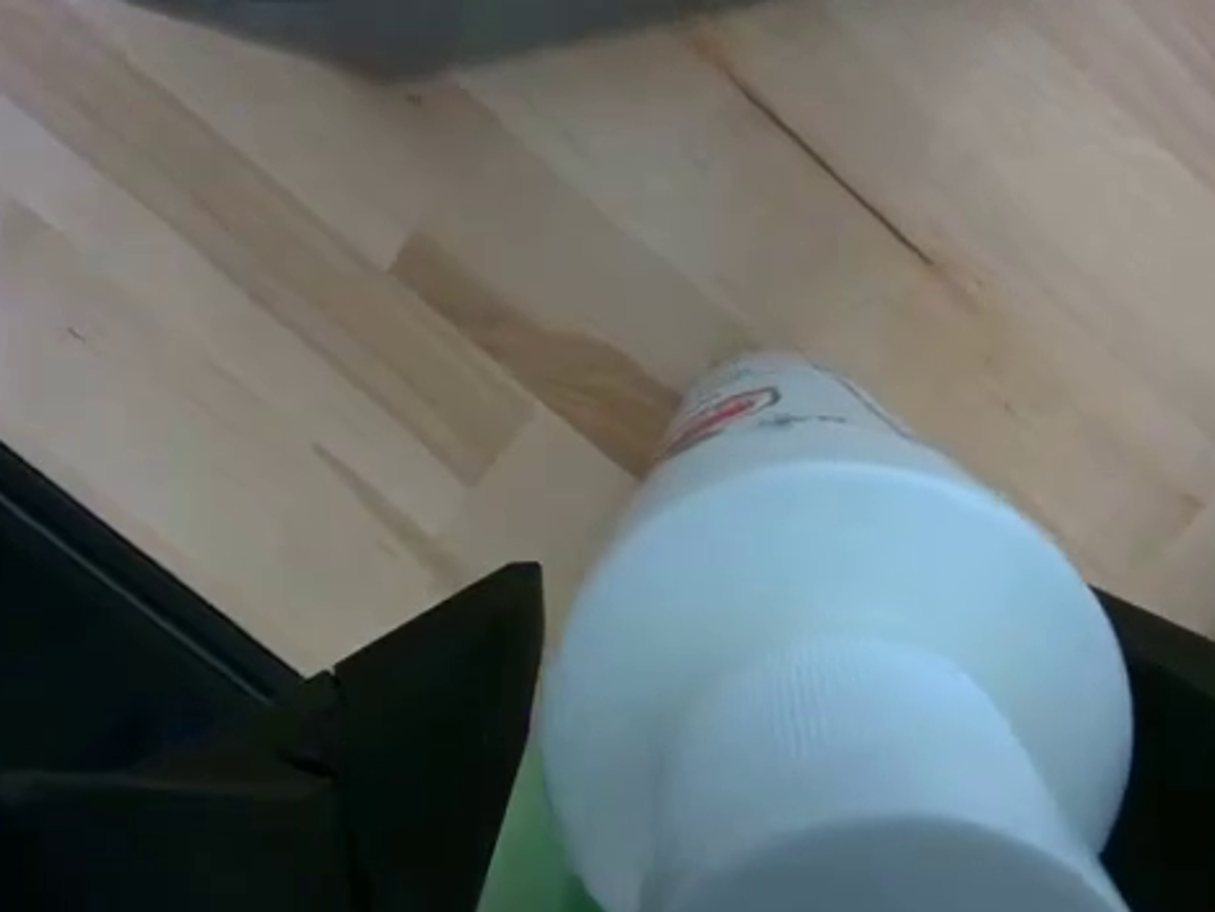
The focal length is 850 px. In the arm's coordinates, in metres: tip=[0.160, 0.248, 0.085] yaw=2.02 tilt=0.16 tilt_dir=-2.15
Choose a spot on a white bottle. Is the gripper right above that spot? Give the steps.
White bottle: pixel (839, 689)
Where the gripper would land: (786, 459)
Gap right in the picture ≈ 0.002 m
Gap up in the picture ≈ 0.017 m (measured in the arm's xy plane; from this camera angle, the point appears below the landing spot)
Picture right, in the arm's axes = (cos(yaw), sin(yaw)) = (cos(2.02), sin(2.02)) = (-0.434, 0.901)
Picture up, in the arm's axes = (-sin(yaw), cos(yaw)) = (-0.901, -0.434)
Move = gap right × picture right + gap up × picture up = 0.002 × (-0.434, 0.901) + 0.017 × (-0.901, -0.434) = (-0.016, -0.006) m
New position = tip + move = (0.160, 0.248) + (-0.016, -0.006) = (0.144, 0.242) m
Length of the move = √((-0.016)² + (-0.006)²) = 0.017 m
Lined up (within 0.02 m)? 0.017 < 0.02, so yes
